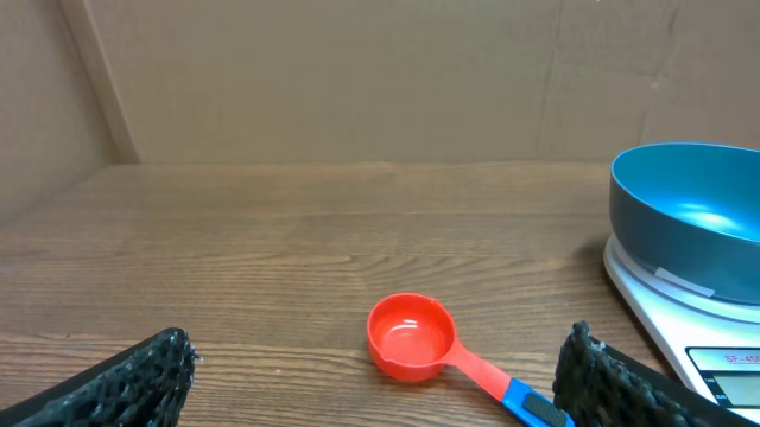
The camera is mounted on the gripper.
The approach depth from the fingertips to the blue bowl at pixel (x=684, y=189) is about 0.266m.
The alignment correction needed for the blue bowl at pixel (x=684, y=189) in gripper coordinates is 0.287m to the right and 0.066m down.
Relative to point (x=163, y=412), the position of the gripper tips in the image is higher.
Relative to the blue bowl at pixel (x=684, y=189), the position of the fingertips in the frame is lower.
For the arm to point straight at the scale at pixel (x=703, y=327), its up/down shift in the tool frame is 0.120m down.
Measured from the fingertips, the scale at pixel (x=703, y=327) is 0.294m away.
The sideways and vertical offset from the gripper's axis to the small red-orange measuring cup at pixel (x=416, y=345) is 0.026m to the right and 0.143m down.
